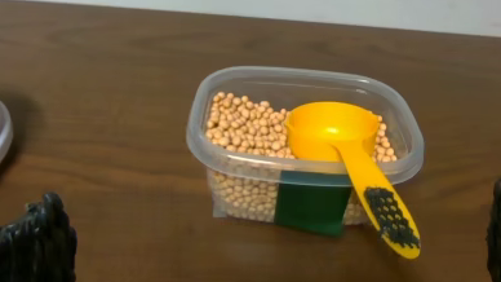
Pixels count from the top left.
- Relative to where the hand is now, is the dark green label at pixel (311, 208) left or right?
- Right for the dark green label at pixel (311, 208).
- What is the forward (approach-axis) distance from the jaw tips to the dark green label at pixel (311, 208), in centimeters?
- That'd be 14.7 cm.
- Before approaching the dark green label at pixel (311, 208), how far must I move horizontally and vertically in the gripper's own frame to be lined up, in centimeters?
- Shift 2.7 cm to the right and 12.0 cm down.
